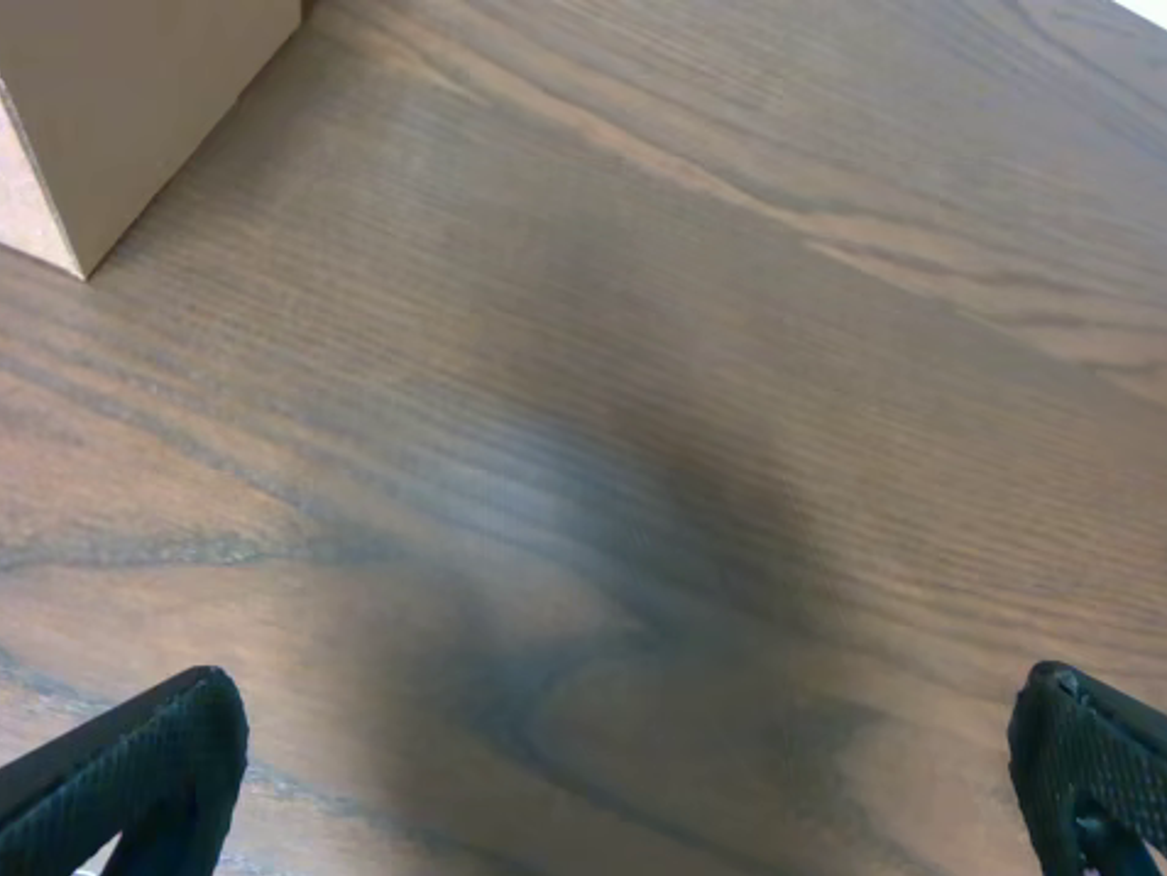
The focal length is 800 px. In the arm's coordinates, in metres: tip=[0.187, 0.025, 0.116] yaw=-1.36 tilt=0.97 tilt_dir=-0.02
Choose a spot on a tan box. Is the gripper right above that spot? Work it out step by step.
Tan box: at (30, 106)
Spot straight below the gripper: (458, 804)
Offset right in the image: about -0.120 m
Offset up in the image: about 0.135 m
Image right, in the arm's axes = (cos(yaw), sin(yaw)) = (cos(-1.36), sin(-1.36)) = (0.209, -0.978)
Image up, in the arm's axes = (-sin(yaw), cos(yaw)) = (0.978, 0.209)
Move = offset right * image right + offset up * image up = -0.120 * (0.209, -0.978) + 0.135 * (0.978, 0.209) = (0.107, 0.146) m
New position = tip + move = (0.187, 0.025) + (0.107, 0.146) = (0.294, 0.171) m
Distance to move = sqrt(0.107^2 + 0.146^2) = 0.181 m
Lined up (within 0.02 m)? 0.181 >= 0.02, so no
